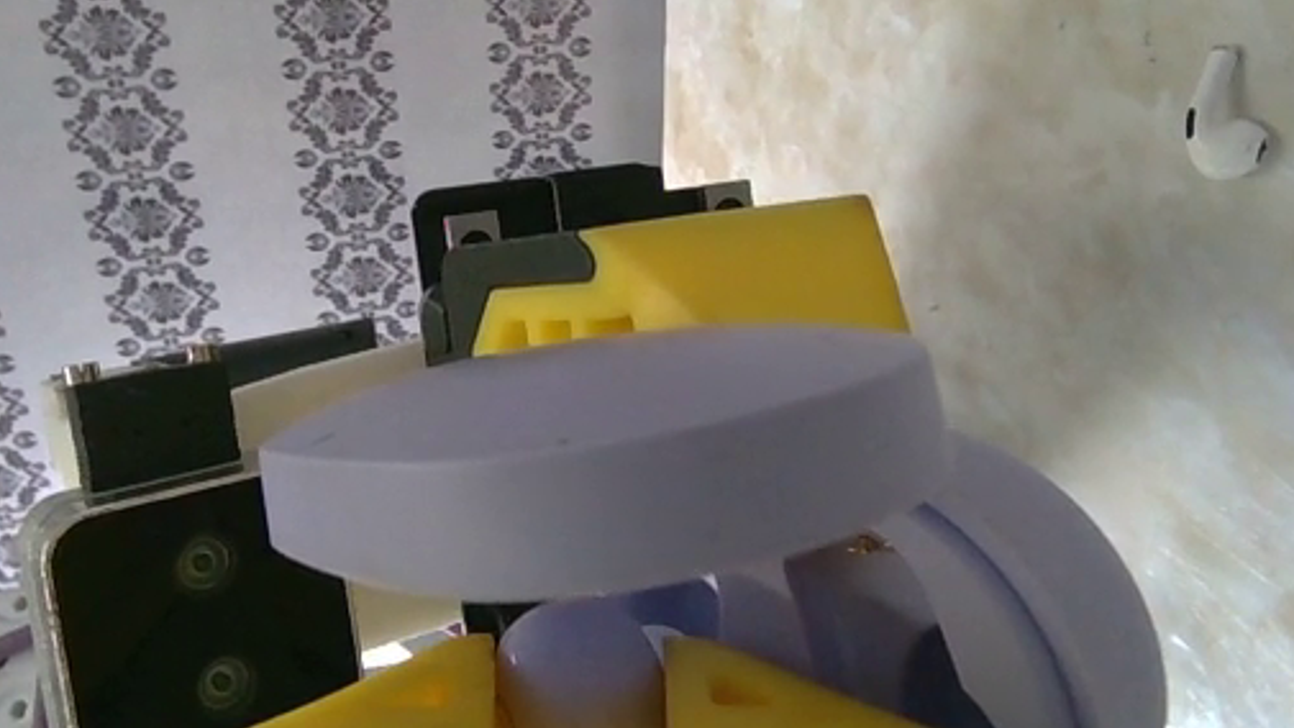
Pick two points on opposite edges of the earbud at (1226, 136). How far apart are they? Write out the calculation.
Real span ≈ 2.8 cm
Endpoints: (1203, 71), (1240, 175)
Span in pixels = √((1240 − 1203)² + (175 − 71)²) = 110 px
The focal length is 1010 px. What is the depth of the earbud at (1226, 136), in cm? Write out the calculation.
Depth = focal length × real span / span in pixels = 1010 × 2.8 / 110 = 25.7 cm
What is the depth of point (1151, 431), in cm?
29.5
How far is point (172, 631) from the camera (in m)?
0.141
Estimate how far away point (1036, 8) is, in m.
0.318
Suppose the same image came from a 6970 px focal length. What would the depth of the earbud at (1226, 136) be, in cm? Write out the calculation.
Depth = focal length × real span / span in pixels = 6970 × 2.8 / 110 = 177.4 cm
